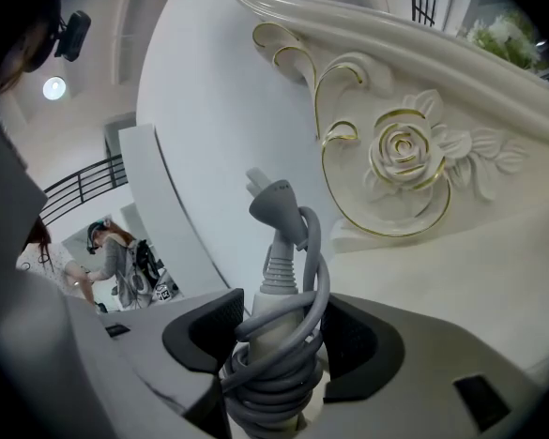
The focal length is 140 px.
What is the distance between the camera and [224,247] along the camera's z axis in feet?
1.884

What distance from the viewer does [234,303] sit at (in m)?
0.079

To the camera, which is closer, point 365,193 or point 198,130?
point 365,193

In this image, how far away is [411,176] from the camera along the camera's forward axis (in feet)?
0.260

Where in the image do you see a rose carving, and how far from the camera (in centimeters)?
[404,157], 7.7 centimeters

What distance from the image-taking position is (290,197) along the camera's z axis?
0.240 feet

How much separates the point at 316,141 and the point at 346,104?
72mm

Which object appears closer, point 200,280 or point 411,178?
point 411,178

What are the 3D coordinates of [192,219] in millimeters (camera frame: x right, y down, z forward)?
(-461, 3, 748)

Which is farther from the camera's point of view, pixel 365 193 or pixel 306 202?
pixel 306 202

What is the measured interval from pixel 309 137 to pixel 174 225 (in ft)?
2.741

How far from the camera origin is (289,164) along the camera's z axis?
0.217m

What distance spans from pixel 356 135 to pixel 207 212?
552 millimetres

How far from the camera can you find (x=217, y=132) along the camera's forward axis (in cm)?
29.8

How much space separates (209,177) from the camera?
0.413 meters

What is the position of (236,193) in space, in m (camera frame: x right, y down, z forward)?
(-0.095, -0.065, 0.351)

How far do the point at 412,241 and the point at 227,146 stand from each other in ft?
1.192

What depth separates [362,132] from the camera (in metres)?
0.102
